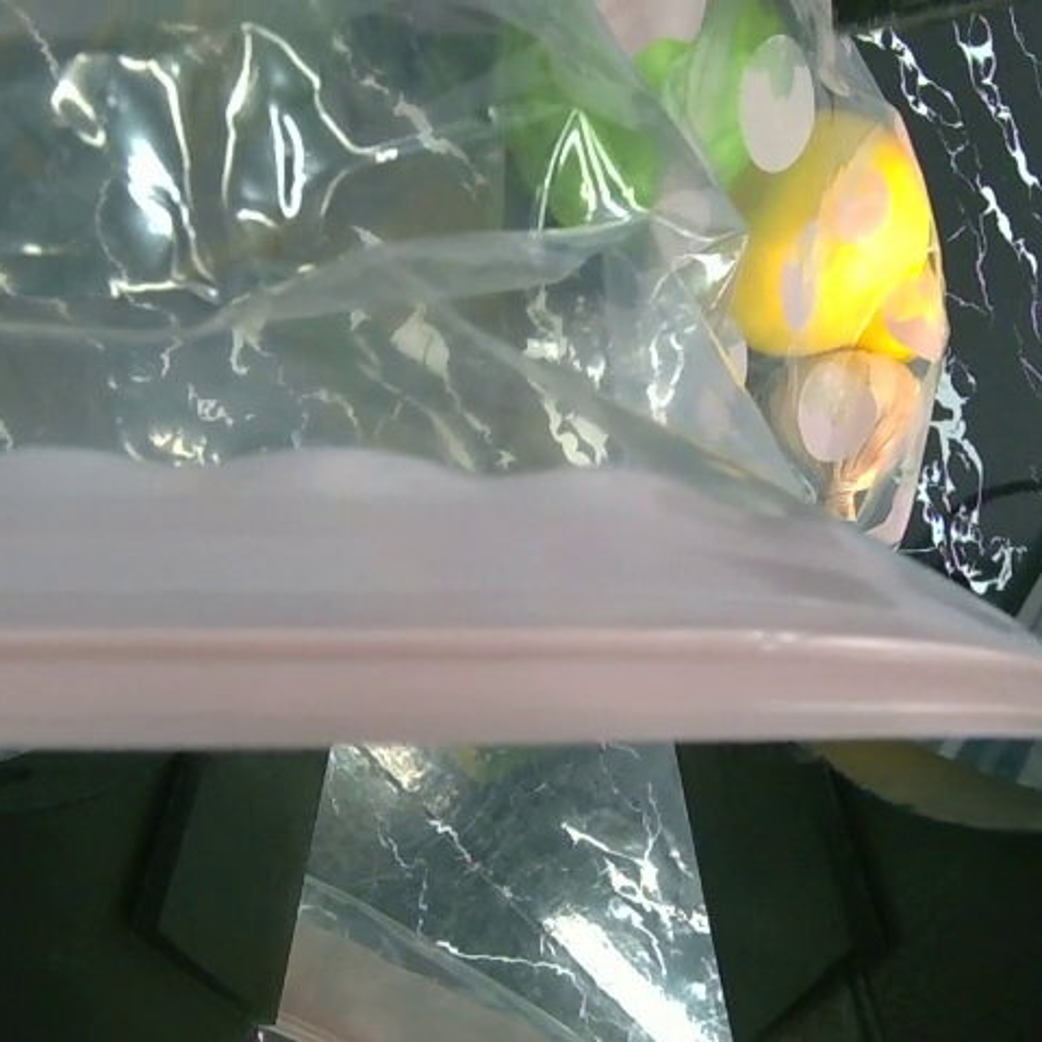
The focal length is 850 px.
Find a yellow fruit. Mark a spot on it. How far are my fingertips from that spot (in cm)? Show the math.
Where the fingertips would meet: at (502, 639), depth ≈ 14.9 cm
Yellow fruit: at (841, 222), depth ≈ 24.2 cm
Forward = object depth − fingertip depth = 24.2 − 14.9 = 9.3 cm
Right of the fingertips ≈ 9.6 cm
Down from the fingertips ≈ -10.7 cm
Distance = √(forward² + right² + down²) = √(9.3² + 9.6² + (-10.7)²) = 17.1 cm
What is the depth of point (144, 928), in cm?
6.8
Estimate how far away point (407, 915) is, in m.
0.238
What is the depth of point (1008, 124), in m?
0.386
